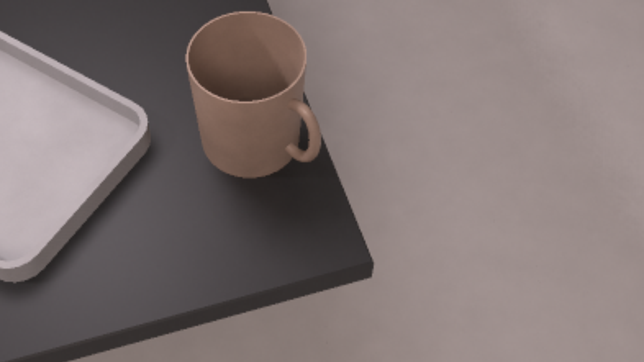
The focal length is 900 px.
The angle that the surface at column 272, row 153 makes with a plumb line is 3 degrees.
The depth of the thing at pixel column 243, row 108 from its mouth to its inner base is 0.110 metres.
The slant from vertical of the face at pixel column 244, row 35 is 2 degrees.
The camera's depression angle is 57 degrees.
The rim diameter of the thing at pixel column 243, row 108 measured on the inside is 0.096 metres.
